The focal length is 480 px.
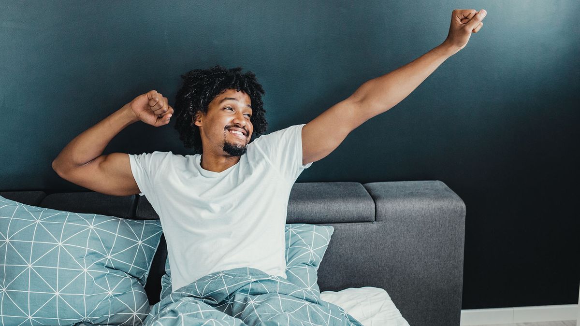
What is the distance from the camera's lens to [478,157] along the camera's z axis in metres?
2.22

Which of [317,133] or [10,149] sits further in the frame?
[10,149]

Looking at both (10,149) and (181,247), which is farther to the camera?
(10,149)

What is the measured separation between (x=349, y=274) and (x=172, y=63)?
114 cm

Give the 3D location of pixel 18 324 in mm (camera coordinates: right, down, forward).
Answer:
(-930, 552, 1646)

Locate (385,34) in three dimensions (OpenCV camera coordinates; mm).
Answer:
(407, -547, 2041)

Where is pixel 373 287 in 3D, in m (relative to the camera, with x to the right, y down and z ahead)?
(0.34, 0.50, 1.93)

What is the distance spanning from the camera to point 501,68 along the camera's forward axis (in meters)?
2.11

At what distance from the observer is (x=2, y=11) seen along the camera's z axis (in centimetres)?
193

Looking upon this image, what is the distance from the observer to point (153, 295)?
1.97 m

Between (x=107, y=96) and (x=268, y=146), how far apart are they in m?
0.79

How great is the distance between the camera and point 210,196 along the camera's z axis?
170 centimetres

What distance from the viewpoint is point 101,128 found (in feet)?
5.77

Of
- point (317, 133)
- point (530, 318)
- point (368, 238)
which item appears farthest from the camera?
point (530, 318)

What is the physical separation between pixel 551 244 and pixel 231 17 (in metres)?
1.85

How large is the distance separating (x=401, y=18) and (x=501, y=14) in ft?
1.42

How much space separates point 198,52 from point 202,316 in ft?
3.65

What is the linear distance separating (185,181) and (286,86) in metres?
0.63

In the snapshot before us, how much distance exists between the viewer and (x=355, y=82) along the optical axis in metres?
2.07

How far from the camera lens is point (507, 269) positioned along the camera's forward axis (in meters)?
2.36

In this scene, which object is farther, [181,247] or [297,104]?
[297,104]

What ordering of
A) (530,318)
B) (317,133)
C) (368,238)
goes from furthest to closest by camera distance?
(530,318)
(368,238)
(317,133)

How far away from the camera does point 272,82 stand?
206cm
